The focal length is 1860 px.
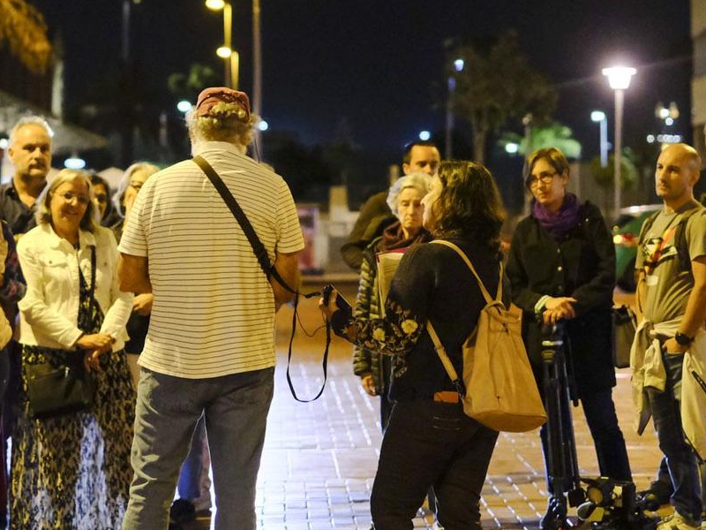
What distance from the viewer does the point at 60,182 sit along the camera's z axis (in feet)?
28.2

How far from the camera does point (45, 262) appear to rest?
8590 mm

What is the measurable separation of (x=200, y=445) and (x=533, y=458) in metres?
3.13

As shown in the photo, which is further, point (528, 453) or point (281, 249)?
point (528, 453)

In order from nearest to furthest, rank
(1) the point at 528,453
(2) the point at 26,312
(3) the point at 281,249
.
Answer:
(3) the point at 281,249
(2) the point at 26,312
(1) the point at 528,453

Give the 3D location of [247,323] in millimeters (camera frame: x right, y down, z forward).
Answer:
(-388, 215, 6843)

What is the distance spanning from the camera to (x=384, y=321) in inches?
272

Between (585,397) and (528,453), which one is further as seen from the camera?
(528,453)

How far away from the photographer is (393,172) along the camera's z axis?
21.3 m

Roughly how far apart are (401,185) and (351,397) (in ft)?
24.8

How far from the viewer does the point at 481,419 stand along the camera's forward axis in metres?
6.60

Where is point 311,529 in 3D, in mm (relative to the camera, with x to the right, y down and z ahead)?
(-216, 1333, 9492)

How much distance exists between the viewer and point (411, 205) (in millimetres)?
8889

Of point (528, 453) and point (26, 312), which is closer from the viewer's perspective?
point (26, 312)

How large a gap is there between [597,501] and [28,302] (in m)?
2.81

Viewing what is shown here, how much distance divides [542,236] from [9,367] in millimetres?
2733

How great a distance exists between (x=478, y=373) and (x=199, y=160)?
130cm

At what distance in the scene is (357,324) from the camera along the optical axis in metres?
7.74

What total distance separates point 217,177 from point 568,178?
345cm

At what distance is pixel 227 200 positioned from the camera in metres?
6.81

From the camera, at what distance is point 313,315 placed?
91.7ft

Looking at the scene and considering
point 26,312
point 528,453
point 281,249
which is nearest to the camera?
point 281,249

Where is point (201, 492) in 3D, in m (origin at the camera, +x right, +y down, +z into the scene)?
(-0.79, 1.18, 9.74)
